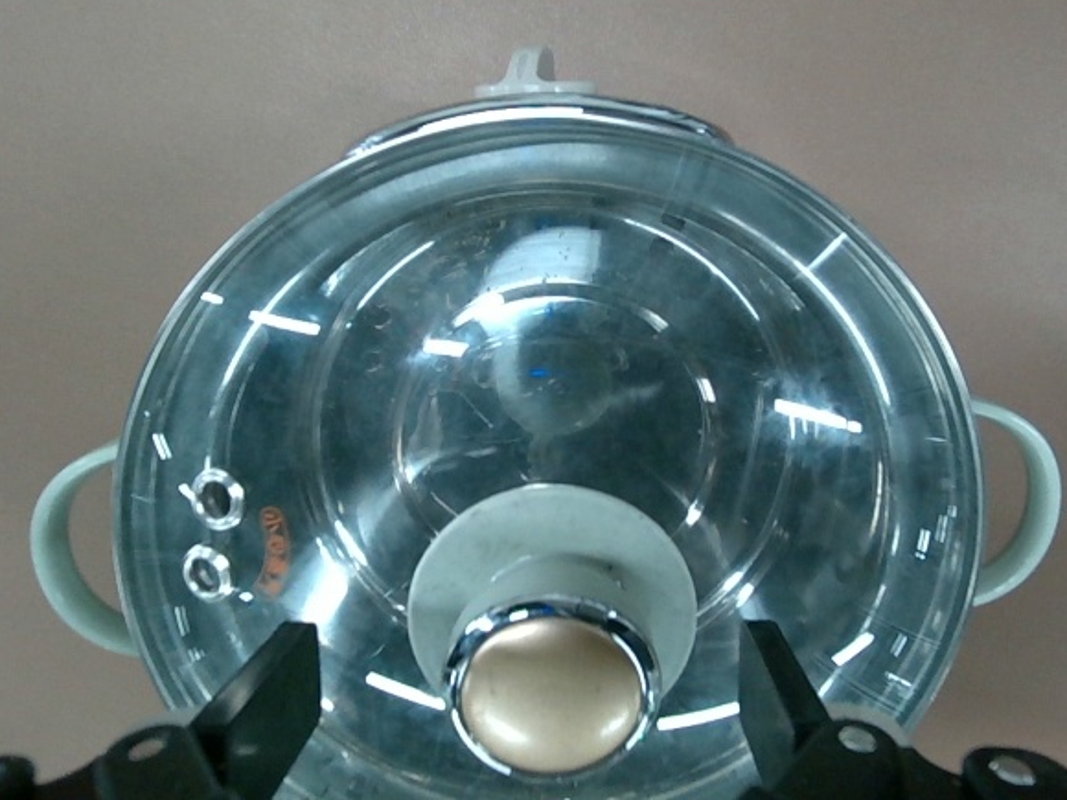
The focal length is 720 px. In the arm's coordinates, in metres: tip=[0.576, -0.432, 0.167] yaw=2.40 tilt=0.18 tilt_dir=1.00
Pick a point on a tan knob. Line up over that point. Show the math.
Tan knob: at (552, 694)
Going straight down, the gripper lands at: (531, 636)
Offset right in the picture ~ 0.004 m
Offset up in the picture ~ 0.005 m, after correcting for the viewing angle (in raw pixels, the point is below the landing spot)
Picture right, in the arm's axes = (cos(yaw), sin(yaw)) = (cos(2.40), sin(2.40)) = (-0.737, 0.675)
Picture up, in the arm's axes = (-sin(yaw), cos(yaw)) = (-0.675, -0.737)
Move = offset right * picture right + offset up * picture up = 0.004 * (-0.737, 0.675) + 0.005 * (-0.675, -0.737) = (-0.006, -0.001) m
New position = tip + move = (0.576, -0.432) + (-0.006, -0.001) = (0.570, -0.433) m
Distance to move = sqrt((-0.006)**2 + (-0.001)**2) = 0.006 m
Already lined up (within 0.02 m)? 0.006 < 0.02, so yes
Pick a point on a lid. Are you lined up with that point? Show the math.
Lid: at (543, 289)
Going straight down, the gripper lands at: (531, 636)
Offset right in the picture ~ 0.005 m
Offset up in the picture ~ 0.073 m
Picture right, in the arm's axes = (cos(yaw), sin(yaw)) = (cos(2.40), sin(2.40)) = (-0.737, 0.675)
Picture up, in the arm's axes = (-sin(yaw), cos(yaw)) = (-0.675, -0.737)
Move = offset right * picture right + offset up * picture up = 0.005 * (-0.737, 0.675) + 0.073 * (-0.675, -0.737) = (-0.053, -0.050) m
New position = tip + move = (0.576, -0.432) + (-0.053, -0.050) = (0.523, -0.482) m
Distance to move = sqrt((-0.053)**2 + (-0.050)**2) = 0.073 m
Lined up (within 0.02 m)? 0.073 >= 0.02, so no
